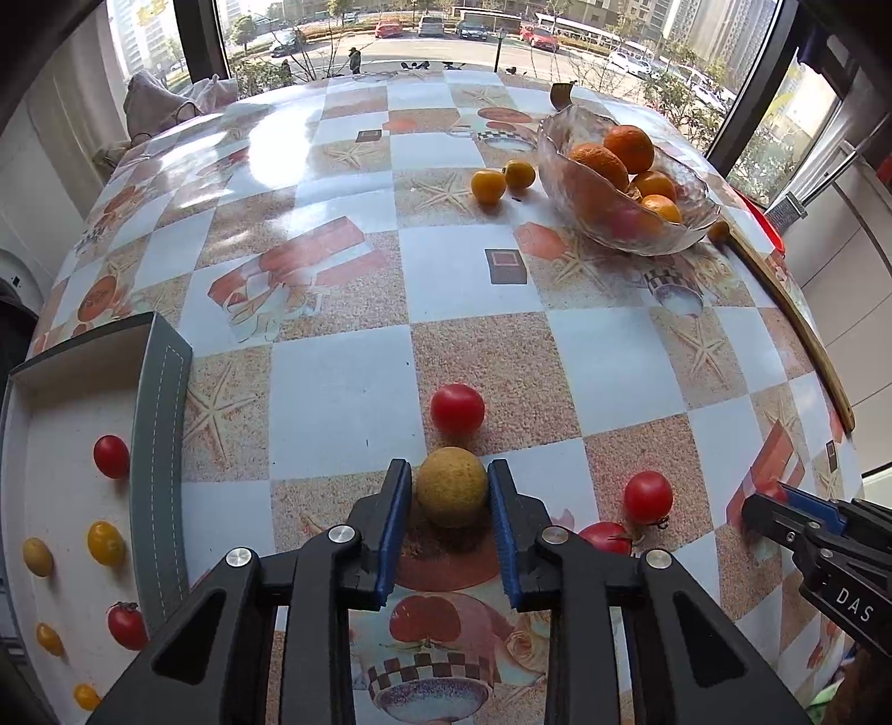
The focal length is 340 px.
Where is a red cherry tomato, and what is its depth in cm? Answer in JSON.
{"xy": [457, 409], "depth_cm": 12.4}
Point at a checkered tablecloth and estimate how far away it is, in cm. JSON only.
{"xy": [346, 401], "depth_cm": 13.9}
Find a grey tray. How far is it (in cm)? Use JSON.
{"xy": [159, 445], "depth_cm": 10.5}
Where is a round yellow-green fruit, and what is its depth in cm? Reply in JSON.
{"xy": [452, 487], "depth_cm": 10.6}
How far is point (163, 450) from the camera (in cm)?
10.7
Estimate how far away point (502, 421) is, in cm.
14.0
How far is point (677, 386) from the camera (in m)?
0.152
